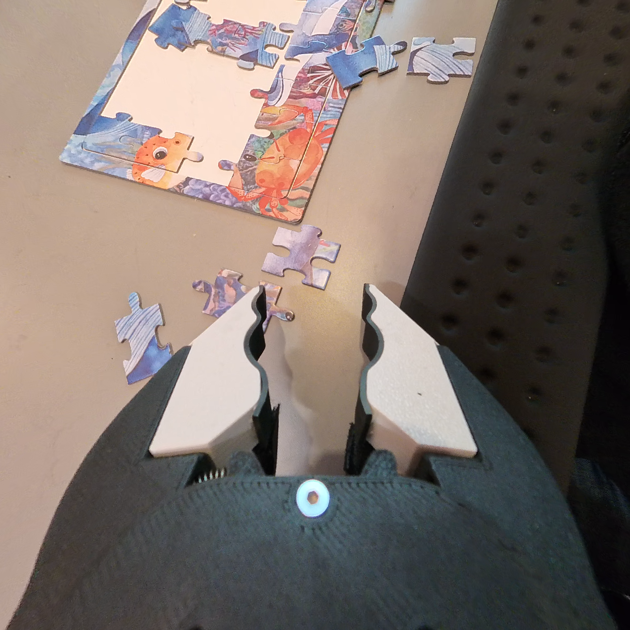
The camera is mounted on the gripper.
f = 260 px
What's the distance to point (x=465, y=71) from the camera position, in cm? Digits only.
19.6

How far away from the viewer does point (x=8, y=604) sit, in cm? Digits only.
15.9

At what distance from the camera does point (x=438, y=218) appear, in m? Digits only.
0.166

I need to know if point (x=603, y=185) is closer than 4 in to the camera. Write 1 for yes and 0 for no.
0

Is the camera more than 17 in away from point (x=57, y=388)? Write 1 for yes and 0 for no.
0

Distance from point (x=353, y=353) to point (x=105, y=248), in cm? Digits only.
20.1

